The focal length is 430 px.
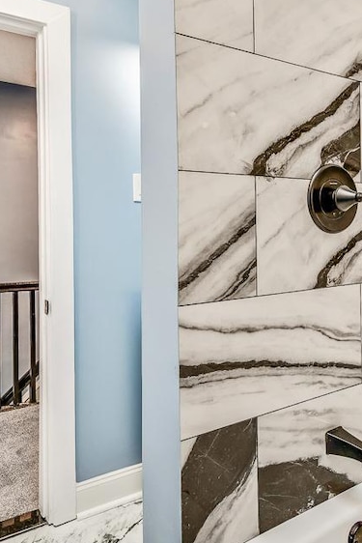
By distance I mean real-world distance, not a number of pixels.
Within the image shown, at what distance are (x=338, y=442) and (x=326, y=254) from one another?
0.51 m

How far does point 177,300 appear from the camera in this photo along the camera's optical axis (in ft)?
3.12

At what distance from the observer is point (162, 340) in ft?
3.30

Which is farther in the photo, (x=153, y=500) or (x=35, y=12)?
(x=35, y=12)

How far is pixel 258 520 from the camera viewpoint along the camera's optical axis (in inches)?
43.0

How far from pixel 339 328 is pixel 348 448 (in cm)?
32

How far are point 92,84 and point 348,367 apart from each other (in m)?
1.60

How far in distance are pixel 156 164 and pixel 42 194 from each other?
42.5 inches

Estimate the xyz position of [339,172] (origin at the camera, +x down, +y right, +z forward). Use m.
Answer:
(-0.28, 0.45, 1.23)

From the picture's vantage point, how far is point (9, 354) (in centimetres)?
398

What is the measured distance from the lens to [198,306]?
0.98 metres

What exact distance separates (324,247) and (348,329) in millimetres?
259

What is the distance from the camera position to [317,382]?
1.21 meters

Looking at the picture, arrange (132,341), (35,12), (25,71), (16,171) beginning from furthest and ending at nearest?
(16,171) > (25,71) > (132,341) > (35,12)

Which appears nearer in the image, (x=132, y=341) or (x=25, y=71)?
(x=132, y=341)

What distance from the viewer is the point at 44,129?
73.9 inches

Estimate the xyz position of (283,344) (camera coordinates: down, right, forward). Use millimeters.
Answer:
(186, 262, 1133)

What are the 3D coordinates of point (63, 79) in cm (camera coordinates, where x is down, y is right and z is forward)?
(-85, -52, 187)

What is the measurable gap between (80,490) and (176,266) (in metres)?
1.55

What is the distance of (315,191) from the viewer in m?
1.17

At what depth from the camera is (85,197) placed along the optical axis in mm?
1983

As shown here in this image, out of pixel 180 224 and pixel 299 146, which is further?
pixel 299 146

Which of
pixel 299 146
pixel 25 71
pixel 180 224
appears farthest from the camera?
pixel 25 71
